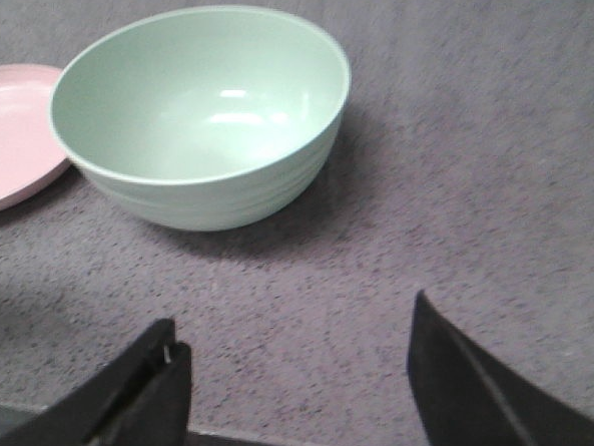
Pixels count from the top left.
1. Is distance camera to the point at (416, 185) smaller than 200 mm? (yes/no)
No.
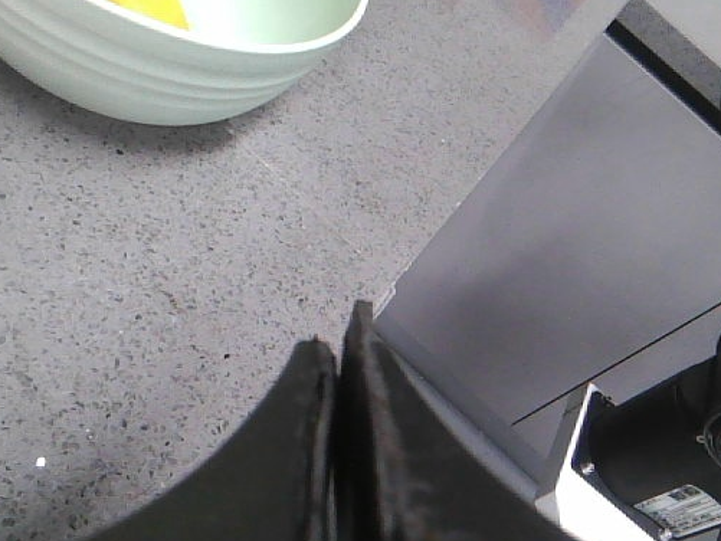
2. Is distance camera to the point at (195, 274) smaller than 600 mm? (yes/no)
Yes.
